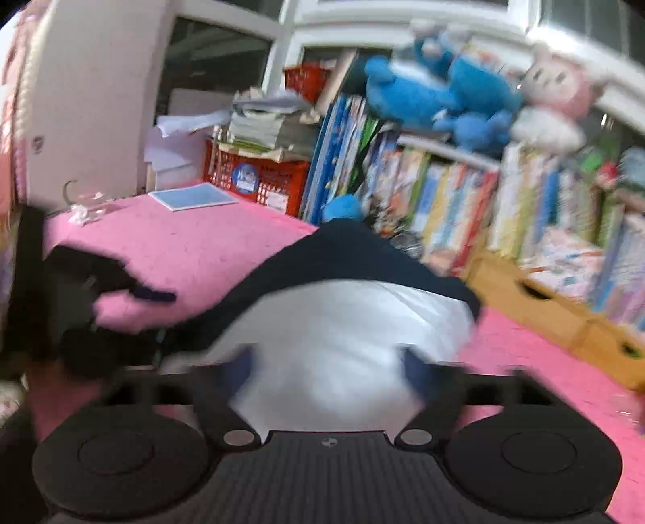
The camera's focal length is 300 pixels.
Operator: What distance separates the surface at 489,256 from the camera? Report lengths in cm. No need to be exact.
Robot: 47
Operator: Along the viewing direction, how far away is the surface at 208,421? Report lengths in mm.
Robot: 60
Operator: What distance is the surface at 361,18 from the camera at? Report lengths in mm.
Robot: 611
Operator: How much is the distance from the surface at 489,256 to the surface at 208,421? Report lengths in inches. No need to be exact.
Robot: 20
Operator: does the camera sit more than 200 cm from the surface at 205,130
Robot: no
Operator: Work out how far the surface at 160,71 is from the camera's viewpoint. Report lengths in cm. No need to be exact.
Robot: 54
